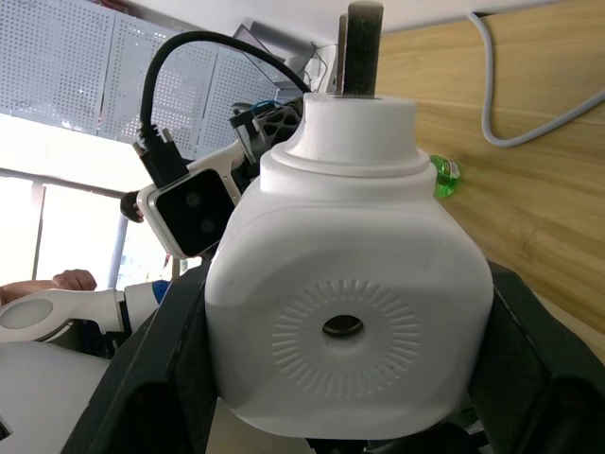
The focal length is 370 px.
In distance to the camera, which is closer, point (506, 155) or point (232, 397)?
point (232, 397)

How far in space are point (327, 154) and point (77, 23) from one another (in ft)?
3.927

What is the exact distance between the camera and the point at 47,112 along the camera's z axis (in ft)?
3.361

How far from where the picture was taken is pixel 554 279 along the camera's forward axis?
1.088 feet

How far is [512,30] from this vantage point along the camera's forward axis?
386 mm

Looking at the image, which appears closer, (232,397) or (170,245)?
(232,397)

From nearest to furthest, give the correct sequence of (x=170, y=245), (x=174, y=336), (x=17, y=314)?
(x=174, y=336), (x=170, y=245), (x=17, y=314)

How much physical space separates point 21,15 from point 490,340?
50.44 inches

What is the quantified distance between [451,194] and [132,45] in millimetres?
970

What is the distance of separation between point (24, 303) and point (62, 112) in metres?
0.895

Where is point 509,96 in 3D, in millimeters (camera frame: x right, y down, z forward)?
(214, -130, 377)

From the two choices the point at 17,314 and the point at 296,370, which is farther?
the point at 17,314

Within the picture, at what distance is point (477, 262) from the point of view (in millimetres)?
70

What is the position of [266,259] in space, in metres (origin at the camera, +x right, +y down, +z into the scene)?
(-0.007, 0.006, 0.066)

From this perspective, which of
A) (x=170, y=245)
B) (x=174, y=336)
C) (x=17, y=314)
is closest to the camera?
(x=174, y=336)

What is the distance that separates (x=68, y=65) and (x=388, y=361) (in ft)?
3.992

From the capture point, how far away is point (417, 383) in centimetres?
7.9

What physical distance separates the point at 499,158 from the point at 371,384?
0.387 m

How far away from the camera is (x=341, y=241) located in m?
0.066

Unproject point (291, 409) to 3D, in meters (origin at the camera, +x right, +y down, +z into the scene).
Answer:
(-0.002, 0.041, 0.082)

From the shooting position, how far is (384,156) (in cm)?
7.0

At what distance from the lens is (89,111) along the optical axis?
41.03 inches

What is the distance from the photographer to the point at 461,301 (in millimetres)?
70
